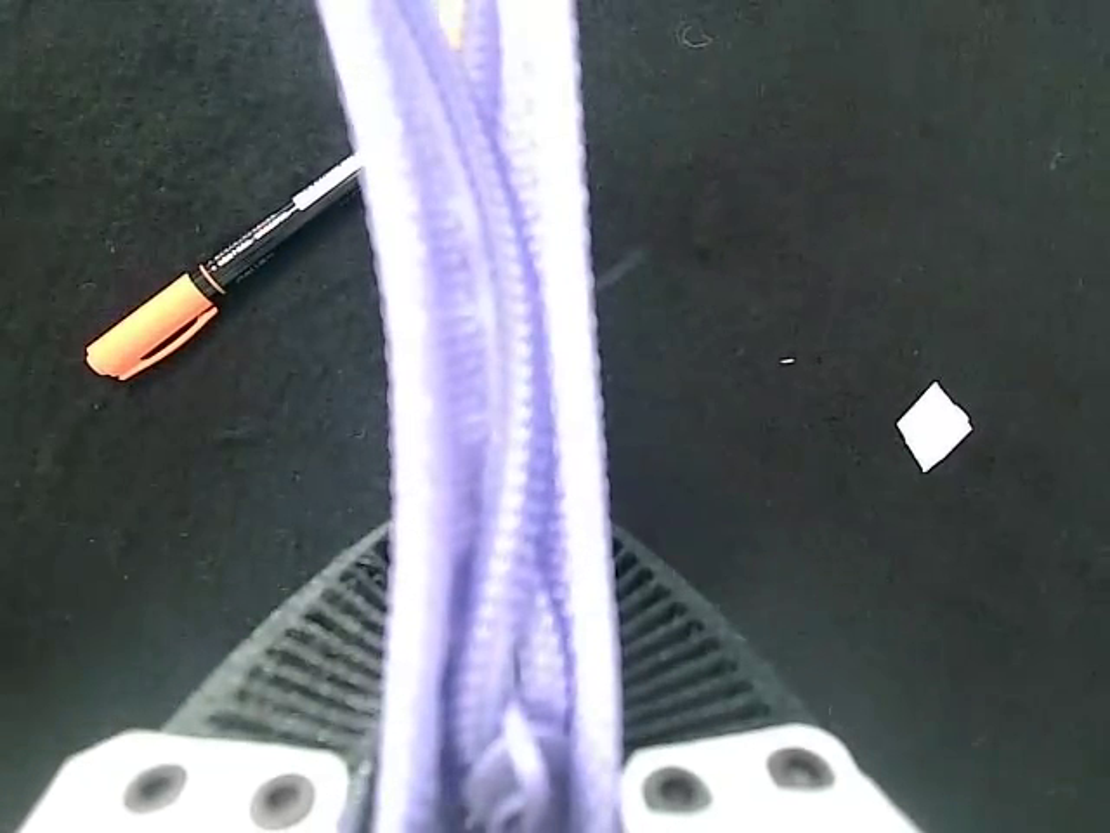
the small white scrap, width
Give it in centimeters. 2.2 cm.
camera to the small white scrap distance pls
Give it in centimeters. 26.5 cm.
